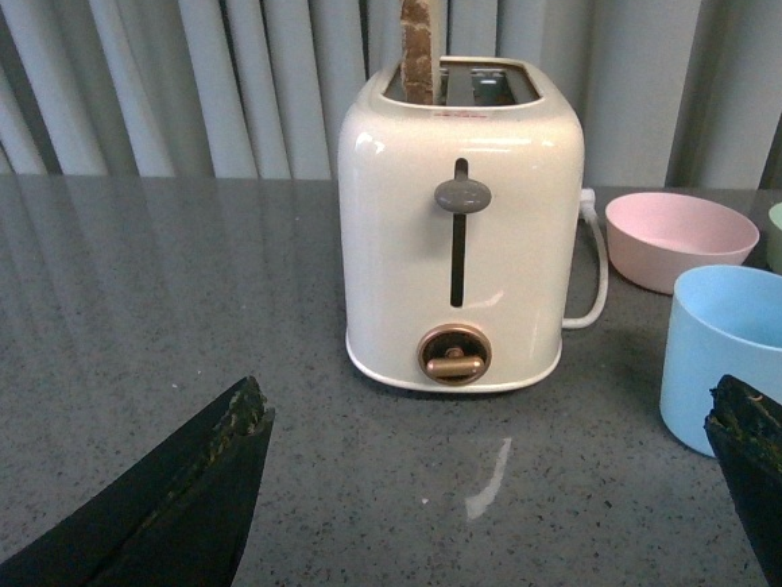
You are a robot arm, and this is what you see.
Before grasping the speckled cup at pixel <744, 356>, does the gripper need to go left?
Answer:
No.
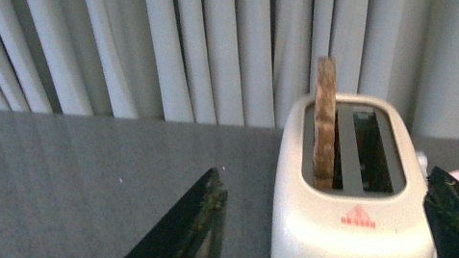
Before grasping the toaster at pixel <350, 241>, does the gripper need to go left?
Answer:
No.
